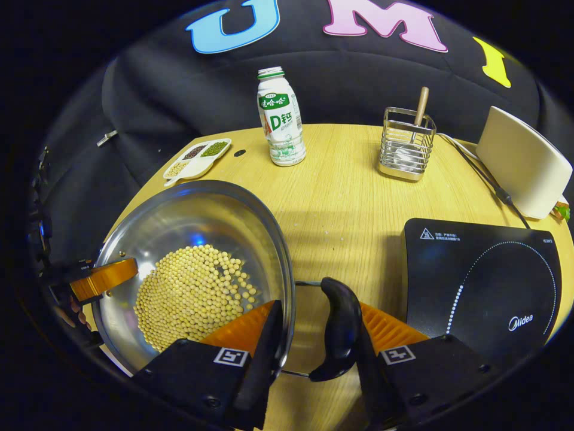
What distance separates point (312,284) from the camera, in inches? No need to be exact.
Approximately 7 in.

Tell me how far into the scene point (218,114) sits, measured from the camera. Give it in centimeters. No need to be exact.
Point (218,114) sits about 54 cm away.

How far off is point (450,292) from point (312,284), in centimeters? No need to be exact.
It's about 13 cm.

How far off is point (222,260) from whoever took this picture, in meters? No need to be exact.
Maybe 0.21 m.

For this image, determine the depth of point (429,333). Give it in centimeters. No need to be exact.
8 cm.

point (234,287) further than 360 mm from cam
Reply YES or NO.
NO

